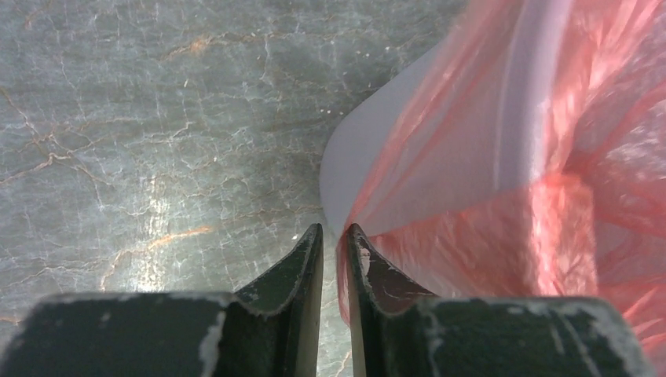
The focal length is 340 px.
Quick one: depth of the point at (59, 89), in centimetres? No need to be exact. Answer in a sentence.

That's 27 centimetres.

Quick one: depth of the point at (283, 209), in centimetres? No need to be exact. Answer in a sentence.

That's 33 centimetres.

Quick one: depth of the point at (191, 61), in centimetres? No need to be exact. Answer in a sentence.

That's 30 centimetres.

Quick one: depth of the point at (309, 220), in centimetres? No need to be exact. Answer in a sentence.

That's 34 centimetres.

